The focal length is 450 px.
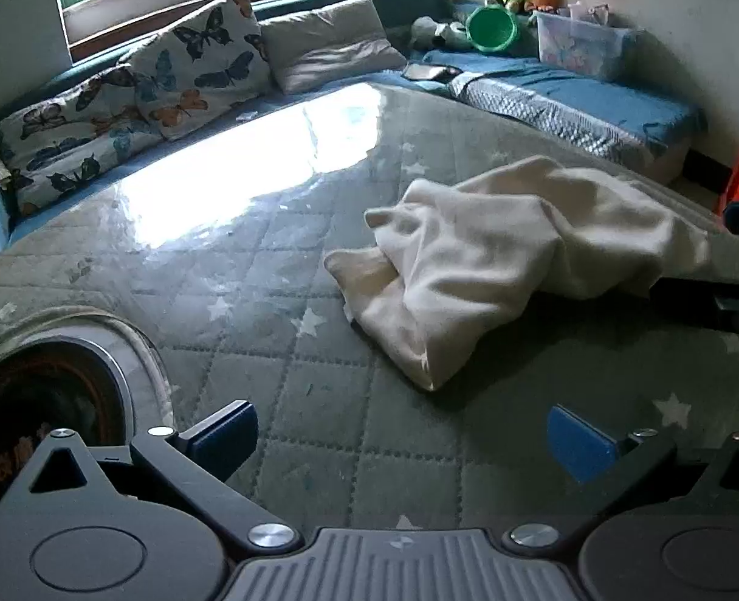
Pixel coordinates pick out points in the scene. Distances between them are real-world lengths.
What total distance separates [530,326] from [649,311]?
9.1cm

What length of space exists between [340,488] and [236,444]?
106 millimetres

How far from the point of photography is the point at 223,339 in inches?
11.43

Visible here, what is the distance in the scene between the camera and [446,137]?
18.98 inches

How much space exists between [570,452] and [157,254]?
368 millimetres

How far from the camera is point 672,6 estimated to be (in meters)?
1.279

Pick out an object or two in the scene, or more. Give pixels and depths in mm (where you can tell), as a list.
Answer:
- round table (279, 246): 361 mm
- green bucket (492, 30): 1833 mm
- clear box (577, 45)
- crumpled cream garment (522, 258): 234 mm

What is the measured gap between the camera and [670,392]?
0.724ft

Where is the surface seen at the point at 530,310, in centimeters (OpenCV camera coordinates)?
(10.5, 0.7, 28.1)

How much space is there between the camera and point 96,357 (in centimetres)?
29.2

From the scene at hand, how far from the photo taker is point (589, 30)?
145.5cm

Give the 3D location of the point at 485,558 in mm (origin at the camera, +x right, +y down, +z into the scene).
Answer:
(16, 37, 55)

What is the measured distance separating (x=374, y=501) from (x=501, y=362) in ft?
0.358

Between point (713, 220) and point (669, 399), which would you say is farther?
point (713, 220)

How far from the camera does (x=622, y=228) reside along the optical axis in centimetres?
27.0

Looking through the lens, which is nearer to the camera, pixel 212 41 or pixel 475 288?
pixel 475 288

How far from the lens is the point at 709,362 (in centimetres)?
22.9

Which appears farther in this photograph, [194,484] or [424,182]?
[424,182]
